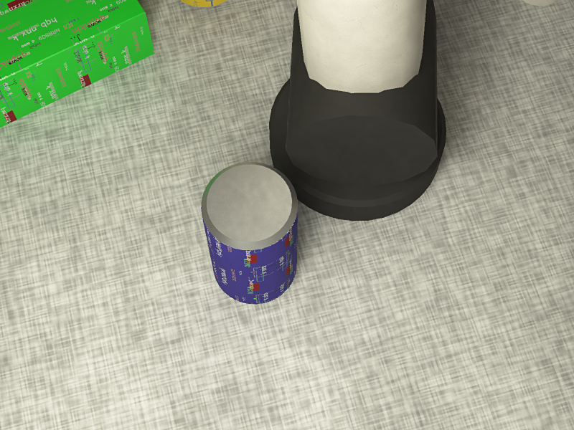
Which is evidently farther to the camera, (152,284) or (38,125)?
(38,125)

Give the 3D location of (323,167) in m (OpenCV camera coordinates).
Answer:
(0.028, -0.036, 0.728)

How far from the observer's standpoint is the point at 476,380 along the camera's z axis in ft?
2.42

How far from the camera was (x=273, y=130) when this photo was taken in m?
0.79

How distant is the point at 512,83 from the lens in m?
0.84

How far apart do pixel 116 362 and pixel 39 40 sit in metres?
0.27

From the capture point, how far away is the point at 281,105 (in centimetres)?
79.3

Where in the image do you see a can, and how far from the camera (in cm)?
(251, 231), 65.3 cm

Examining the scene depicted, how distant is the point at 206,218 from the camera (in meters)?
0.66

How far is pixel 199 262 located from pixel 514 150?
0.28 metres

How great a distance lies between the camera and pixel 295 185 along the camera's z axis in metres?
0.77

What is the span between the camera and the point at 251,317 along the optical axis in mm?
757

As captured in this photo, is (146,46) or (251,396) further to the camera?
(146,46)

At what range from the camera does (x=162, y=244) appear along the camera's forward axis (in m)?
0.78

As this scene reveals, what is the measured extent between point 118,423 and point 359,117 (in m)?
0.29

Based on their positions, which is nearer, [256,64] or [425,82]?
[425,82]

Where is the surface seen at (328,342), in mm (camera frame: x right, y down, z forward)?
(32, 98, 748)

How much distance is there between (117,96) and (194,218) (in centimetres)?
13.5
